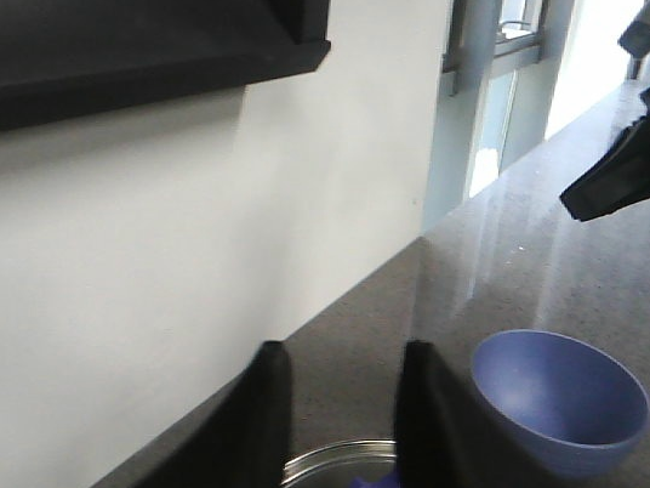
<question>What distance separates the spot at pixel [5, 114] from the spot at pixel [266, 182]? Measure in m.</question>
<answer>0.283 m</answer>
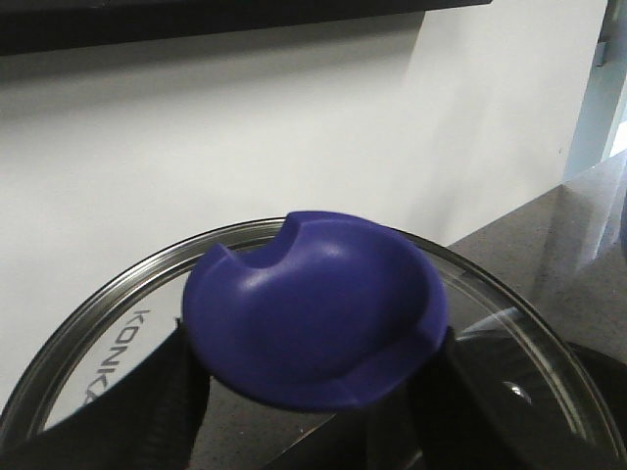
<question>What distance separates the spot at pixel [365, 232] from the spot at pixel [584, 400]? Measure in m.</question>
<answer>0.094 m</answer>
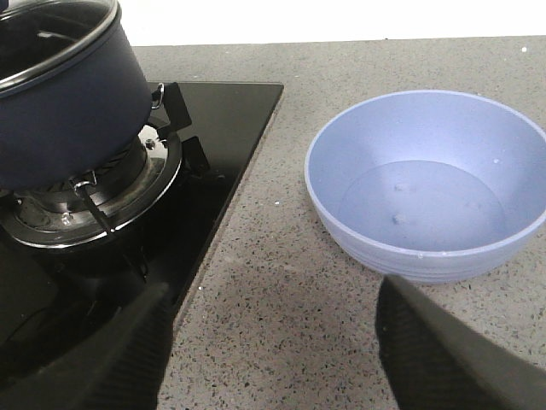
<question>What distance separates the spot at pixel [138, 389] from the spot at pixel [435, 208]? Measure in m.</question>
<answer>0.273 m</answer>
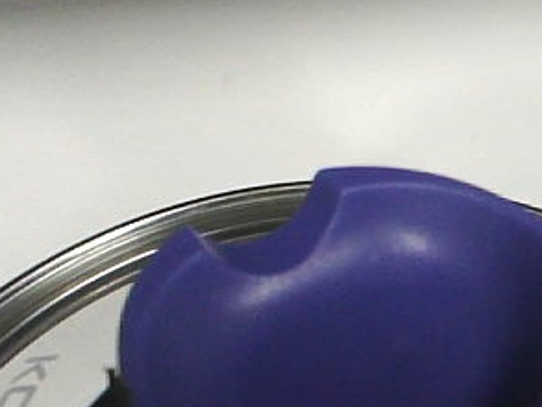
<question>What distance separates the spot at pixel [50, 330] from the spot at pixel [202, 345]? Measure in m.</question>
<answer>0.079 m</answer>
